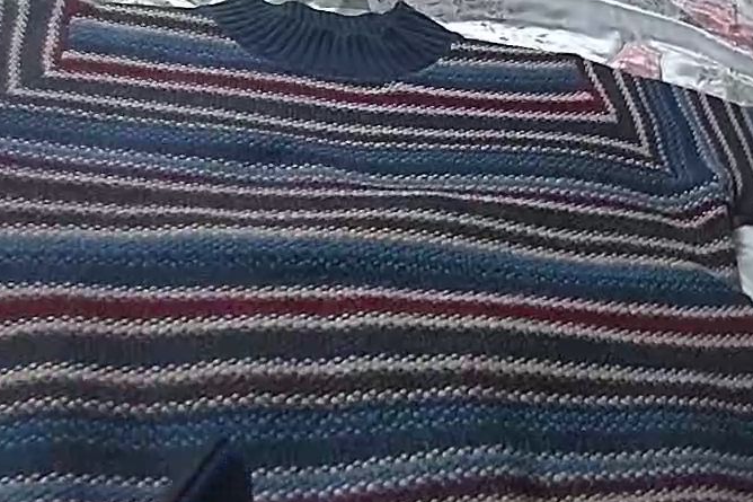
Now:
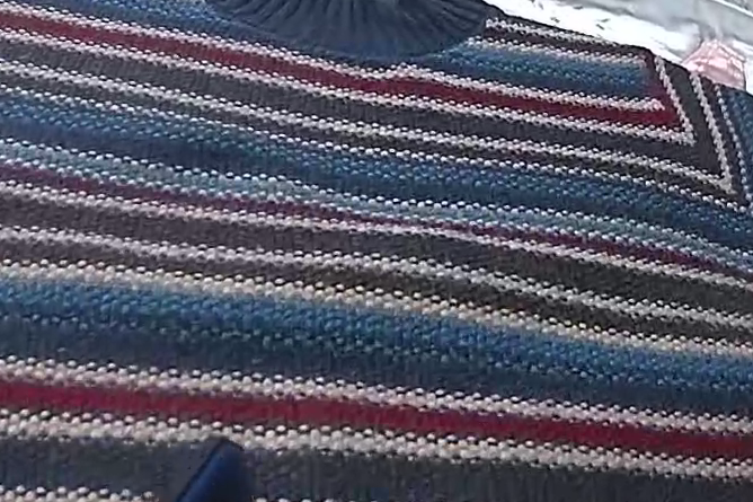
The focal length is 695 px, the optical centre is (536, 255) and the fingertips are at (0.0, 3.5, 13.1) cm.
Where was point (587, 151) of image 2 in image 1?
[535, 134]
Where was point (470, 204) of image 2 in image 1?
[453, 175]
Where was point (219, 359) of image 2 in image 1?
[298, 278]
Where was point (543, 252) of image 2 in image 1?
[508, 202]
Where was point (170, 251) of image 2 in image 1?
[253, 215]
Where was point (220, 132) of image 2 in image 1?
[271, 138]
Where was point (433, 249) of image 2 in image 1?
[431, 203]
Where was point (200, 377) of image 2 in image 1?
[287, 289]
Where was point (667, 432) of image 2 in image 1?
[606, 314]
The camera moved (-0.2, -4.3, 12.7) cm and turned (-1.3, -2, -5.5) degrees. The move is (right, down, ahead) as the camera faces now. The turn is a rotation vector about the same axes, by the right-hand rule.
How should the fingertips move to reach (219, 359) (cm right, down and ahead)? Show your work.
Same point in image 1: (298, 278)
Lens distortion: too large to triangulate
Estimated depth ≈ 21.6 cm
Right of the camera ≈ -10.8 cm
Down from the camera ≈ 3.5 cm
From the fingertips = (right, down, depth) − fingertips = (-10.8, 3.5, 21.6) − (0.0, 3.5, 13.1) = (-10.8, 0.0, 8.5) cm
Between the fingers? no
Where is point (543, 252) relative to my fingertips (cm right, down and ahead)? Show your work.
Same point in image 1: (508, 202)
Lens distortion: small
Without the rotation = (508, 202) rotated by (1.3, 2, 5.5) degrees = (538, 185)
Shift in y = 185 − 252 = -67 px
Pixels from centre = 185 − 255 = -70 px
Depth = (focal length × move down − pixels from centre × move ahead) / shift = (695 × (-4.3) − (-70) × 12.7) / (-67) = (-2988.5 − (-889)) / (-67) = -2099.5 / (-67) = 31.3 cm
Right of the camera = (x − centre x) × depth / focal length = (543 − 536) × 31.3 / 695 = 0.3 cm
Down from the camera = (y − centre y) × depth / focal length = (252 − 255) × 31.3 / 695 = -0.1 cm
From the fingertips = (right, down, depth) − fingertips = (0.3, -0.1, 31.3) − (0.0, 3.5, 13.1) = (0.3, -3.6, 18.2) cm
Between the fingers? no
